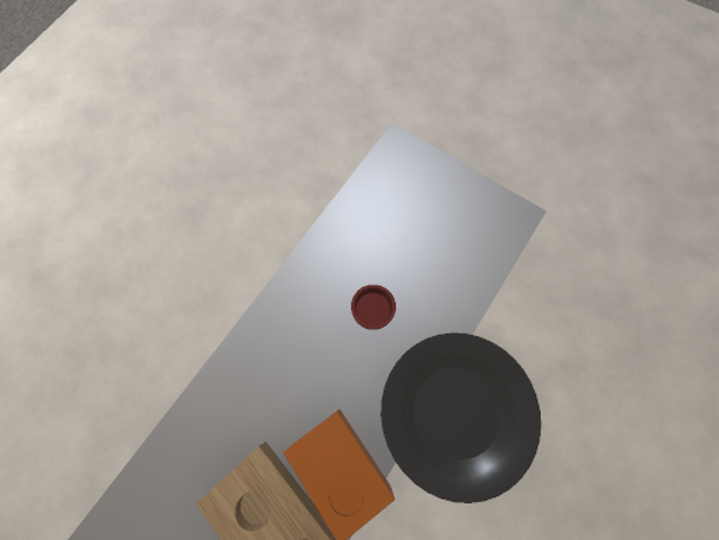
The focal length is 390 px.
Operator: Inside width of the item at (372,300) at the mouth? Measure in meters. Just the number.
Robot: 0.039
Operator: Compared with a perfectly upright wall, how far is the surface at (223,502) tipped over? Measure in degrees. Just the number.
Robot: 90
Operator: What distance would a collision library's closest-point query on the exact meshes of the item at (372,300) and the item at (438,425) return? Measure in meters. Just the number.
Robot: 0.032
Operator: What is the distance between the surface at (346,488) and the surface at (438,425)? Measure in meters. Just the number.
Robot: 0.108
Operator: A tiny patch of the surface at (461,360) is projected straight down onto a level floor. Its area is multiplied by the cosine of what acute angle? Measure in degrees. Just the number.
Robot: 26
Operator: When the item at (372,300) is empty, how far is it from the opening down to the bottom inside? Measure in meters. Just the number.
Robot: 0.018
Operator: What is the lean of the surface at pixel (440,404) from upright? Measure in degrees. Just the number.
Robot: 90
